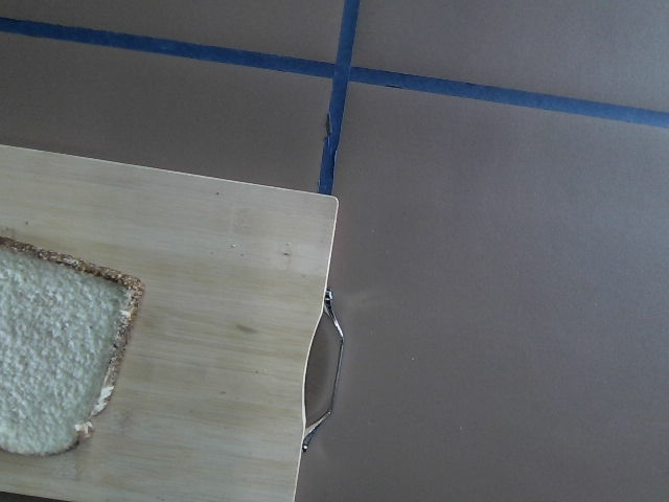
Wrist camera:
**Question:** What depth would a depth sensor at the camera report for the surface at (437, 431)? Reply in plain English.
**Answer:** The surface at (437, 431) sits about 34.9 centimetres away.

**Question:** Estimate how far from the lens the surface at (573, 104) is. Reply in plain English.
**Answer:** I'd estimate 33.5 centimetres.

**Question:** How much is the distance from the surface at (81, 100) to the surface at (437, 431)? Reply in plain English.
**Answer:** Around 34.1 centimetres.

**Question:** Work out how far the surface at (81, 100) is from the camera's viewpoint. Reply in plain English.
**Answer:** Approximately 33.1 centimetres.

